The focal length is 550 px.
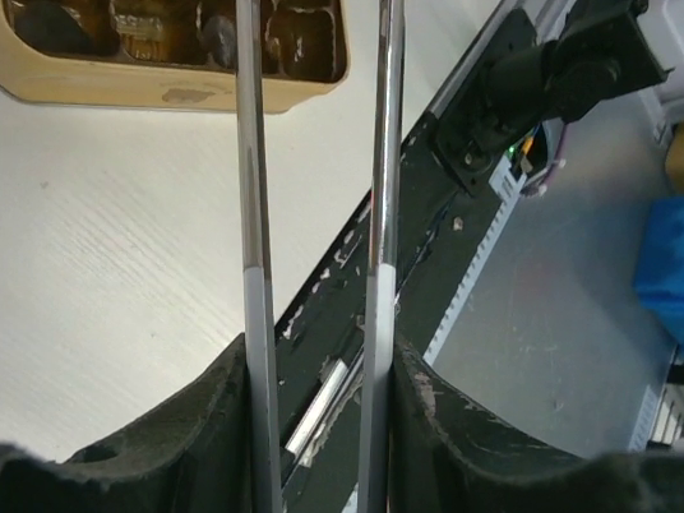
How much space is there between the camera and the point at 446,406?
0.303 feet

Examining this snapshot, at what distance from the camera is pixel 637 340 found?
668 millimetres

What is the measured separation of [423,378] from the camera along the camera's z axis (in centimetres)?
10.6

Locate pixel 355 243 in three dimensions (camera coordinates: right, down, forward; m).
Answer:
(0.009, -0.009, 0.395)

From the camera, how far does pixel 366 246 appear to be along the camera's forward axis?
1.318ft

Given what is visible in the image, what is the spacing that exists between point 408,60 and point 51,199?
291 mm

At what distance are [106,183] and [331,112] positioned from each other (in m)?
0.166

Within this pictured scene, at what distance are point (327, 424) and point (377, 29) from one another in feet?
0.957

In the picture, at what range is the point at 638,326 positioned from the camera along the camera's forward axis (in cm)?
67.0

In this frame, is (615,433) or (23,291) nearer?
(23,291)

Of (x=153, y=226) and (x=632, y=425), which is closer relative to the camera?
(x=153, y=226)

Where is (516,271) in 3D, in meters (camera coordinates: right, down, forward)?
(0.161, 0.014, 0.517)

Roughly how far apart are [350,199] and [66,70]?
0.684 ft

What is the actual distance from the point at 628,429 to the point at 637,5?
1.567ft

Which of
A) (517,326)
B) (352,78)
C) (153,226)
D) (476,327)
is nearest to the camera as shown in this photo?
(153,226)

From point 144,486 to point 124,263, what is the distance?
259mm

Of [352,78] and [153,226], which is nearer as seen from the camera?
[153,226]

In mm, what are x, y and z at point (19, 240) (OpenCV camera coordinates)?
(-155, -8, 259)

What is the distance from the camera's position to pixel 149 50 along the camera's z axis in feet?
0.915

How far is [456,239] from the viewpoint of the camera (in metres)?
0.462

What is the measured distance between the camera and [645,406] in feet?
2.207

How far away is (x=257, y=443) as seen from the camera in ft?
0.369

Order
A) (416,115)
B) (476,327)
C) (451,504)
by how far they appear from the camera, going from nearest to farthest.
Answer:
1. (451,504)
2. (416,115)
3. (476,327)
